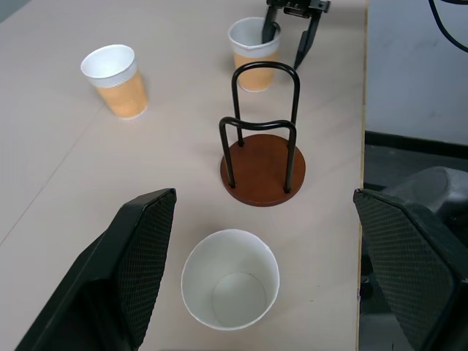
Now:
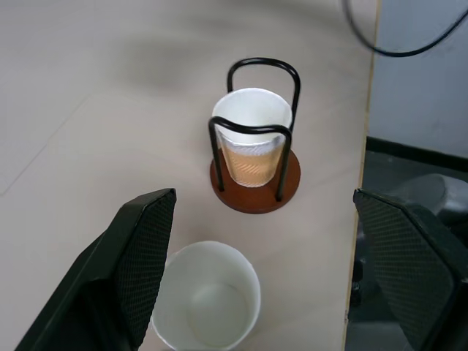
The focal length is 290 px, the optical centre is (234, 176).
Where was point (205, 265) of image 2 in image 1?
[224, 254]
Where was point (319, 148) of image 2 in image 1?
[321, 142]
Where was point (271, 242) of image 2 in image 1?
[283, 232]
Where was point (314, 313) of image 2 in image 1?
[328, 294]
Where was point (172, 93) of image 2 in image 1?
[178, 101]
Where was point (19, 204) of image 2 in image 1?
[44, 212]
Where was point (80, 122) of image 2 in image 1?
[94, 133]
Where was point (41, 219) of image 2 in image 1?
[65, 224]
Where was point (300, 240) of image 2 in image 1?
[309, 228]
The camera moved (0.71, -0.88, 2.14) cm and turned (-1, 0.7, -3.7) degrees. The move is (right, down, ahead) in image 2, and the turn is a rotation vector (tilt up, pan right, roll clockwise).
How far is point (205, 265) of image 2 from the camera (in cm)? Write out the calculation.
Match in image 1: (224, 254)
Lens distortion: small
Without the rotation = (224, 254) rotated by (1, -0.7, 3.7) degrees = (216, 248)
Shift in y = 248 - 265 = -17 px
Pixels from centre = 248 - 176 = 72 px
Depth = (focal length * move down - pixels from centre * move ahead) / shift = (290 * (-0.88) - 72 * 2.14) / (-17) = (-255.2 - 154.08) / (-17) = -409.28 / (-17) = 24.1 cm
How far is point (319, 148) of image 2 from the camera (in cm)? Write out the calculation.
Match in image 1: (321, 142)
Lens distortion: small
Without the rotation = (321, 142) rotated by (1, -0.7, 3.7) degrees = (319, 143)
Shift in y = 143 - 148 = -5 px, too small to triangulate
Estimated depth: about 35.3 cm
